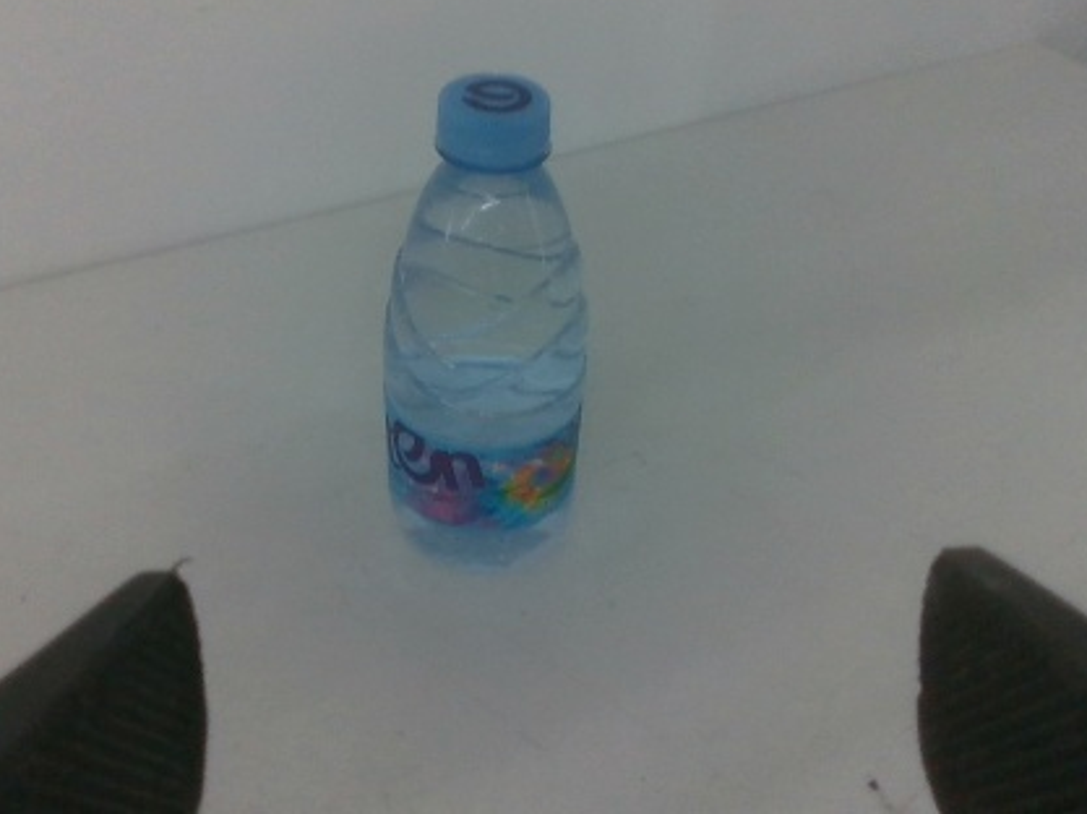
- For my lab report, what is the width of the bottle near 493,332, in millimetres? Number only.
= 64
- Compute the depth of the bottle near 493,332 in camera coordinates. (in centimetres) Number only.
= 33.2
